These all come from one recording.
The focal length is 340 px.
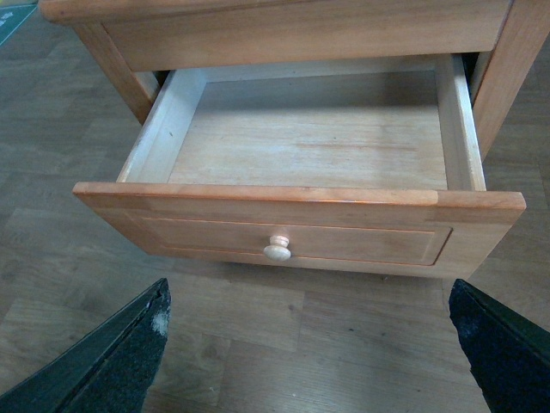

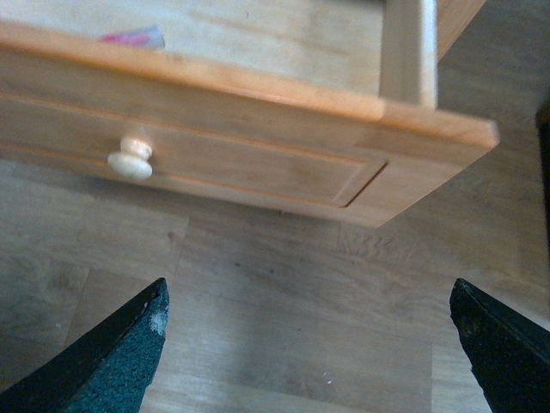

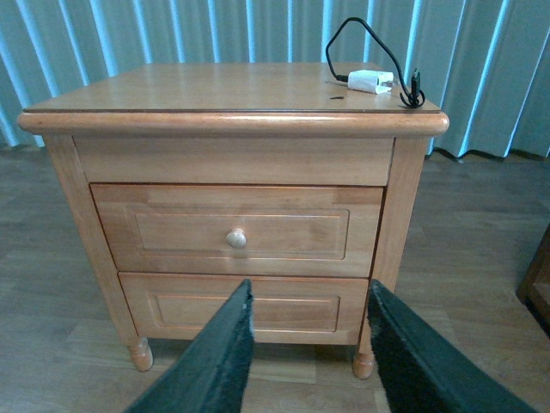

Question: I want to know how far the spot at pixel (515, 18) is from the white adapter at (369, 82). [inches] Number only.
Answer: 49.8

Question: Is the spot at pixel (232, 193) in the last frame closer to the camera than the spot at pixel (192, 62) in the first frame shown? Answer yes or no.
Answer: No

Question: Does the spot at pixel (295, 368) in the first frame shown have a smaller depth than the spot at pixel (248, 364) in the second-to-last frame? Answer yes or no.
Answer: No

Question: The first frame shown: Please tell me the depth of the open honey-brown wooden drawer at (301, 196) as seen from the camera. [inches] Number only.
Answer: 10.3

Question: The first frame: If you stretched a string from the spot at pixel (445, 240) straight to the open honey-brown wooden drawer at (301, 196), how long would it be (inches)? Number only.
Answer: 5.1

